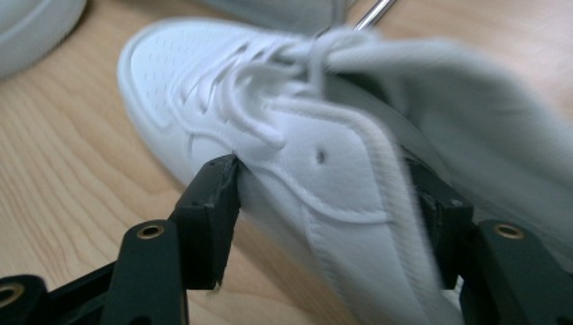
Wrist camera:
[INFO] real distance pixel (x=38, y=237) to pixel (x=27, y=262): 1.5 cm
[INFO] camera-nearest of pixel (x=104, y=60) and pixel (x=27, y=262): pixel (x=27, y=262)
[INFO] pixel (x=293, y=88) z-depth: 8.7 cm
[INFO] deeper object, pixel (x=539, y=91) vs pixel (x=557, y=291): pixel (x=539, y=91)
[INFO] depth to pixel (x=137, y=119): 15.5 cm
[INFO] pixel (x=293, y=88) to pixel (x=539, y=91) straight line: 18.8 cm
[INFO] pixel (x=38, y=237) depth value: 18.3 cm
